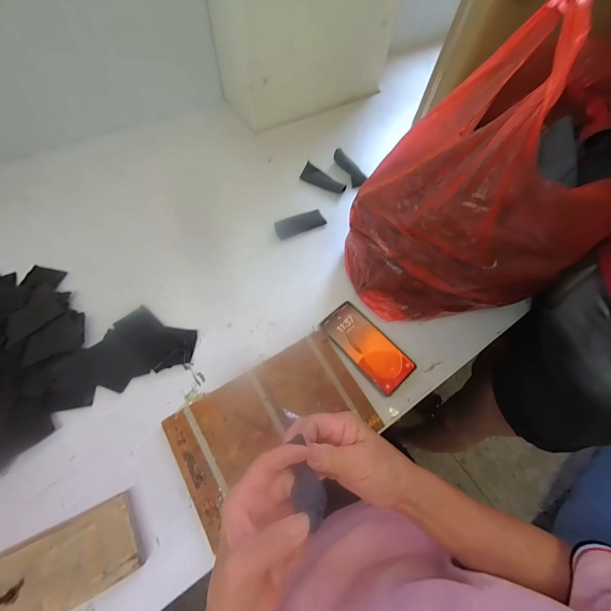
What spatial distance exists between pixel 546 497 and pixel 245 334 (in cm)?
131.3

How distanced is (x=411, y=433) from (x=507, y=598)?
0.70 m

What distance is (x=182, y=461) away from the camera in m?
0.38

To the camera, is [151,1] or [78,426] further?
[151,1]

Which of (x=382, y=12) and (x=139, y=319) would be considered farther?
(x=382, y=12)

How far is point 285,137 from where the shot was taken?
0.83m

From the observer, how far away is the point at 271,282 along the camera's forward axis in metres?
0.53

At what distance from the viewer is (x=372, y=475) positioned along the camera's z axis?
0.23 metres

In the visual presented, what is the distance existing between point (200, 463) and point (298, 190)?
1.803 feet

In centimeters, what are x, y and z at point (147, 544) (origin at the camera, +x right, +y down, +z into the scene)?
(-19.9, 30.1, 35.4)

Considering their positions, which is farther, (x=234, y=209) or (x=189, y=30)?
(x=189, y=30)

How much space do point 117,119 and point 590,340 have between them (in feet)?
3.49

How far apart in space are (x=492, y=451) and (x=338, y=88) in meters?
1.40

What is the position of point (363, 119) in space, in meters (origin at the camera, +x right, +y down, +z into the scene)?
(0.160, -0.513, 0.776)

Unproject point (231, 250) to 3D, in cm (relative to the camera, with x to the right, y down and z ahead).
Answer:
(-14.9, -11.2, 56.8)

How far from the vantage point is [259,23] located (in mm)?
675

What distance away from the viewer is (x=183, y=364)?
448 mm

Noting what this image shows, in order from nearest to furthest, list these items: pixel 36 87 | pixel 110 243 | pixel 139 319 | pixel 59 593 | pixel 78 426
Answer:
pixel 59 593 → pixel 78 426 → pixel 139 319 → pixel 110 243 → pixel 36 87

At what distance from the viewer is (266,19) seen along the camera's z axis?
67.2 centimetres

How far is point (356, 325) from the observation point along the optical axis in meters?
0.48

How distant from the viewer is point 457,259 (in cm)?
35.0

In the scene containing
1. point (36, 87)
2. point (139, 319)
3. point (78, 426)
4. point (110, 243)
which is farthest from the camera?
point (36, 87)

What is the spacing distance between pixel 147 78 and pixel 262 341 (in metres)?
0.76
